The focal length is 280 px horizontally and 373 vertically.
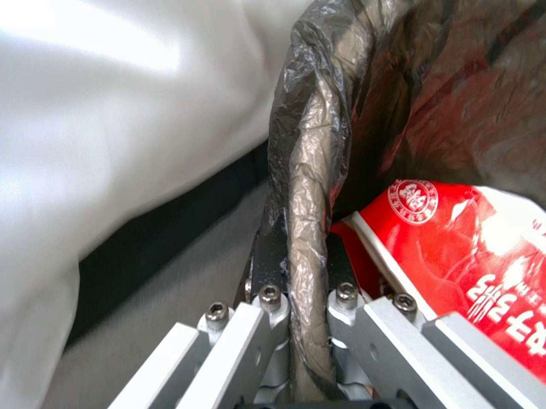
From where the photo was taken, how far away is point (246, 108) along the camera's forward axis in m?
0.204

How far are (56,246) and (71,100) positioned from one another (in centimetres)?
6.4

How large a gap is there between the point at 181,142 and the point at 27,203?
0.267 ft

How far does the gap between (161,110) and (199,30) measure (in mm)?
41

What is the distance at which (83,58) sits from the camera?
13.1 centimetres

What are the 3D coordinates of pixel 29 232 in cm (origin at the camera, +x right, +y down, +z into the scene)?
(-12.6, 1.0, 14.3)

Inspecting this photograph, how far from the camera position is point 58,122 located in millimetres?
133

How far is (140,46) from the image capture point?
0.143 meters

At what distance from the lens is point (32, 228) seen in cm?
14.3

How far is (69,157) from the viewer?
0.141 m

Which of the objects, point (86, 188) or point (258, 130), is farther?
point (258, 130)

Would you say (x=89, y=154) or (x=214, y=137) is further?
(x=214, y=137)

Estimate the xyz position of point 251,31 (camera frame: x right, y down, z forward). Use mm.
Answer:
(-14, -85, 180)

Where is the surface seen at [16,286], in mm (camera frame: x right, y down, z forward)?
(-140, 33, 152)

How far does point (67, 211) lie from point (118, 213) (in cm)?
2.6

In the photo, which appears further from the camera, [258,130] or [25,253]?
[258,130]

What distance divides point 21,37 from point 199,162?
3.91 inches

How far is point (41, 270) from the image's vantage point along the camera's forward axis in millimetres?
156

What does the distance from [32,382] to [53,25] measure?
0.194 metres

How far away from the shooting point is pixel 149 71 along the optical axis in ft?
0.491

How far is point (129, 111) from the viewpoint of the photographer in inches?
5.95
